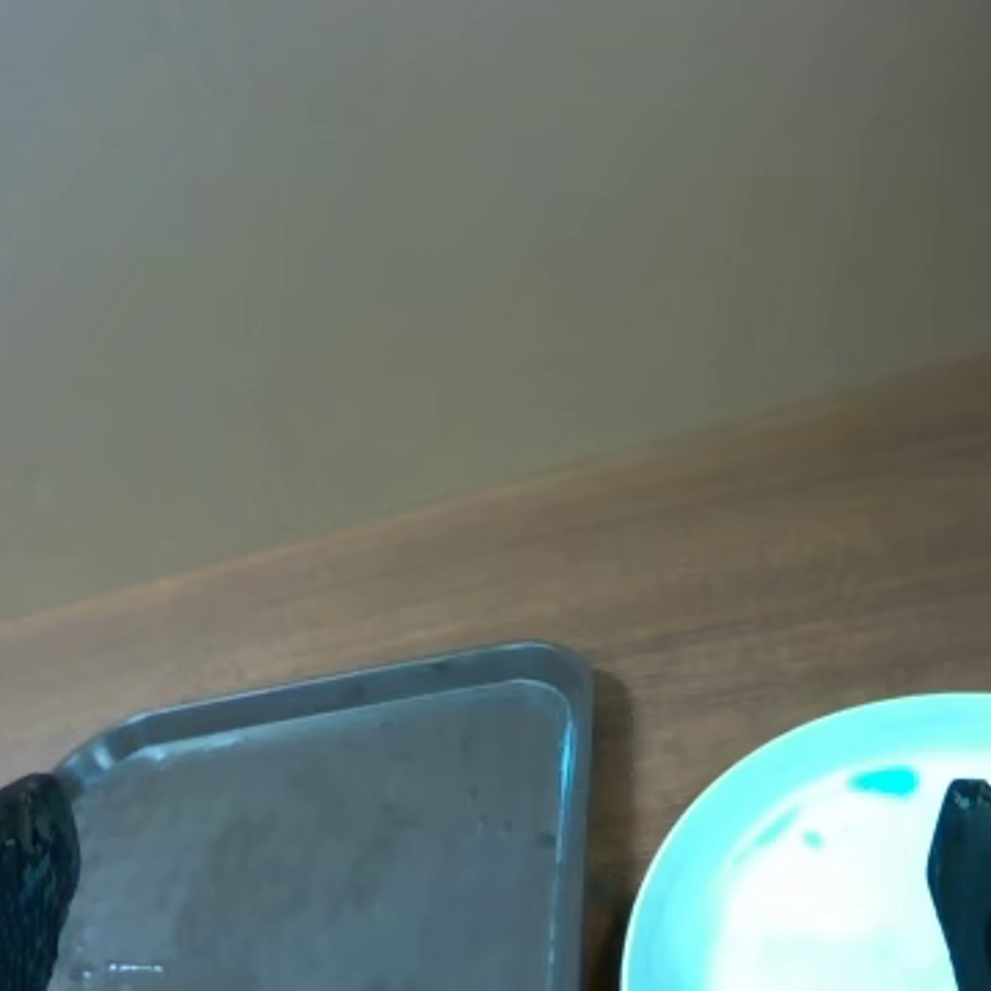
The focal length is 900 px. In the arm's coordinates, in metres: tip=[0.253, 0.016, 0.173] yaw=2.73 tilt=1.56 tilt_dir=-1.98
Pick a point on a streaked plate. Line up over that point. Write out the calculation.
Streaked plate: at (783, 904)
Where the gripper would land: below the image
Error right in the image ≈ 0.031 m
Error up in the image ≈ 0.127 m
Image right, in the arm's axes = (cos(yaw), sin(yaw)) = (cos(2.73), sin(2.73)) = (-0.916, 0.400)
Image up, in the arm's axes = (-sin(yaw), cos(yaw)) = (-0.400, -0.916)
Move = error right · image right + error up · image up = 0.031 · (-0.916, 0.400) + 0.127 · (-0.400, -0.916) = (-0.079, -0.104) m
New position = tip + move = (0.253, 0.016) + (-0.079, -0.104) = (0.174, -0.088) m
Length of the move = √((-0.079)² + (-0.104)²) = 0.131 m
Lined up already (within 0.02 m)? 0.131 ≥ 0.02, so no
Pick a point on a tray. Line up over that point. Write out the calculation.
Tray: at (331, 824)
Where the gripper would land: below the image
Error right in the image ≈ -0.141 m
Error up in the image ≈ 0.212 m
Image right, in the arm's axes = (cos(yaw), sin(yaw)) = (cos(2.73), sin(2.73)) = (-0.916, 0.400)
Image up, in the arm's axes = (-sin(yaw), cos(yaw)) = (-0.400, -0.916)
Move = error right · image right + error up · image up = -0.141 · (-0.916, 0.400) + 0.212 · (-0.400, -0.916) = (0.044, -0.251) m
New position = tip + move = (0.253, 0.016) + (0.044, -0.251) = (0.297, -0.235) m
Length of the move = √(0.044² + (-0.251)²) = 0.255 m
Lined up already (within 0.02 m)? 0.255 ≥ 0.02, so no
